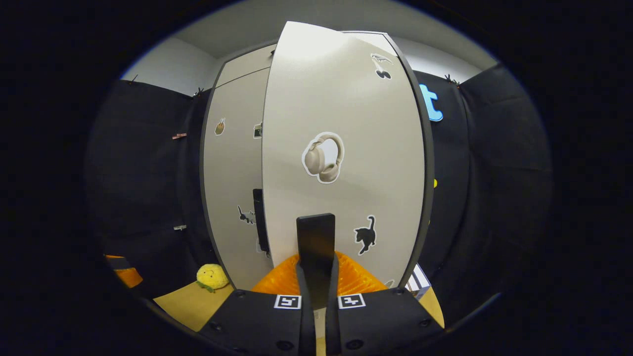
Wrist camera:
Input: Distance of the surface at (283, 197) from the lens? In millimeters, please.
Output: I'd estimate 120mm.
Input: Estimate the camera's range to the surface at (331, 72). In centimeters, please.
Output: The depth is 12.3cm.
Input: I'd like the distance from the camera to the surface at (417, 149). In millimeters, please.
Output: Roughly 152mm from the viewpoint.
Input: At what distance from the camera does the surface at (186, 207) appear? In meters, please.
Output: The camera is 0.582m from the surface at (186, 207).
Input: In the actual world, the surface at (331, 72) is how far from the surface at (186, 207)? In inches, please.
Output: Just about 33.9in.
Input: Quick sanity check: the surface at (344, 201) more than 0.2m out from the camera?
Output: No
